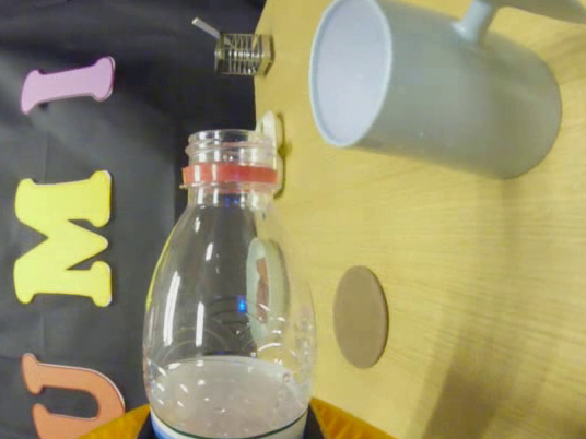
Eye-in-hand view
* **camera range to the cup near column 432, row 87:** 9 centimetres.
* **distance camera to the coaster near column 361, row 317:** 29 centimetres.
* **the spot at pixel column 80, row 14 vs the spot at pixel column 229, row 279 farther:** The spot at pixel column 80, row 14.
